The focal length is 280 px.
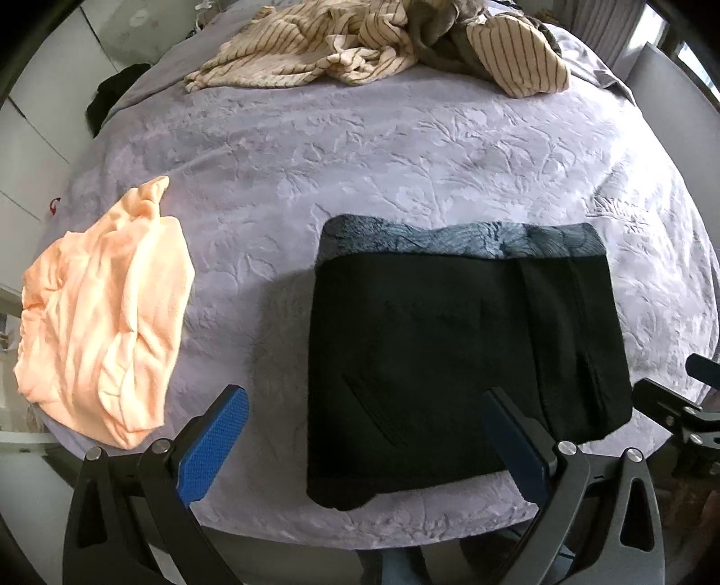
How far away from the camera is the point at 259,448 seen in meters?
0.21

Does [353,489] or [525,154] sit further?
[525,154]

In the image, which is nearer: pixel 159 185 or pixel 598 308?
pixel 598 308

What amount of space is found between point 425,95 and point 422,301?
1.136 feet

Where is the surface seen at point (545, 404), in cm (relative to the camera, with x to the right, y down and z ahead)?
(14.0, 7.6, 16.8)

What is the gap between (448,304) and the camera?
0.628ft

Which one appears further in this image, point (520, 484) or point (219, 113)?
point (219, 113)

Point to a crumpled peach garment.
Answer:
(104, 324)

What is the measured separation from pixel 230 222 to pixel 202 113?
0.30 meters

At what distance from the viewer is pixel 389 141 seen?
0.30m

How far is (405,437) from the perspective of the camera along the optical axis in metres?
0.17

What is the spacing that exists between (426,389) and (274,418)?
13.1 cm

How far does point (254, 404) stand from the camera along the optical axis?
0.723 feet

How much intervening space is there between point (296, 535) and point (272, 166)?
0.40 m

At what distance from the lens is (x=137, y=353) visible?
22.5 cm

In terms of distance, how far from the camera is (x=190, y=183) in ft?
0.97

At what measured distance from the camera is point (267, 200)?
0.28 m

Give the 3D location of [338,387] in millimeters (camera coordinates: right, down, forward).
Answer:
(-15, 52, 171)
